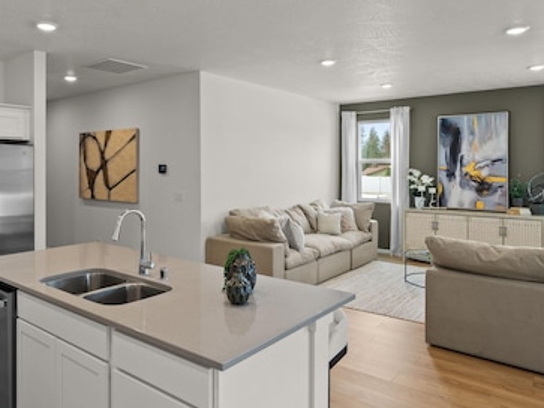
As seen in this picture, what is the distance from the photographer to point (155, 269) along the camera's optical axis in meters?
2.91

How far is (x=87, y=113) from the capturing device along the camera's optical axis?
6.57 meters

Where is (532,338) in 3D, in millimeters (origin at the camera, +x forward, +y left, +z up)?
(3629, -1759, -898)

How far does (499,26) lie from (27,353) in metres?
3.85

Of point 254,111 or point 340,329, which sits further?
point 254,111

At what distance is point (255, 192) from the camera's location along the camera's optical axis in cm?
627

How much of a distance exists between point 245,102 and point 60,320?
411 centimetres

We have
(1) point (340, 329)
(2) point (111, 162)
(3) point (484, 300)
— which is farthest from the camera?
(2) point (111, 162)

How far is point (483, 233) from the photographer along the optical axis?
651cm

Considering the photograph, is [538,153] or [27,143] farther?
[538,153]

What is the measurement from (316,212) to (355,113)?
81.6 inches

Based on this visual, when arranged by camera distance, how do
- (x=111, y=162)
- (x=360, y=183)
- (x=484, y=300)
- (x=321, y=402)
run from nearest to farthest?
(x=321, y=402)
(x=484, y=300)
(x=111, y=162)
(x=360, y=183)

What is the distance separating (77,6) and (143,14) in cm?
44

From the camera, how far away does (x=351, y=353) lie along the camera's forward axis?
3930 millimetres

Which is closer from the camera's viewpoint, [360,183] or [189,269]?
[189,269]

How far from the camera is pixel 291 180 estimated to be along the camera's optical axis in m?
6.99

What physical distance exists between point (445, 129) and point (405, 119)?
61 centimetres

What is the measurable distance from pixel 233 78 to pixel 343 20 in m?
2.34

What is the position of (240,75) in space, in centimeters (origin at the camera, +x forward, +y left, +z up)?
(558, 36, 146)

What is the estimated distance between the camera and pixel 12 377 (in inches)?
105

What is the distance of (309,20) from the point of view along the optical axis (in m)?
3.59

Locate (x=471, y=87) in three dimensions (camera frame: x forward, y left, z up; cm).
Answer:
(664, -258, 153)

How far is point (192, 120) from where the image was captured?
5.37 metres
